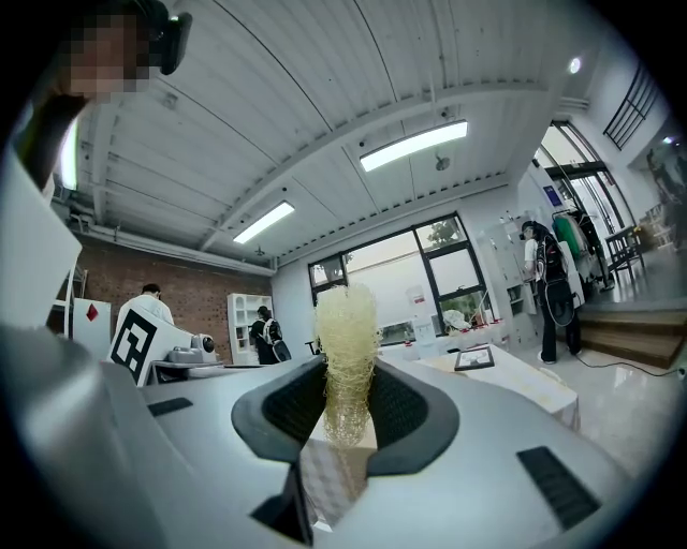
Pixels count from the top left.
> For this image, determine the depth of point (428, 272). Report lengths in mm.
Roughly 2915mm from the viewpoint.
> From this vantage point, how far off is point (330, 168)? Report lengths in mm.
I'd say 1938mm.
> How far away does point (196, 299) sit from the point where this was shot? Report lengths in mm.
2358mm from the camera.
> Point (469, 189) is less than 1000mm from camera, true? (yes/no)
No.
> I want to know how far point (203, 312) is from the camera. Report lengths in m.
2.406m from the camera.
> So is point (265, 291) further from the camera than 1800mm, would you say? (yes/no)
Yes.
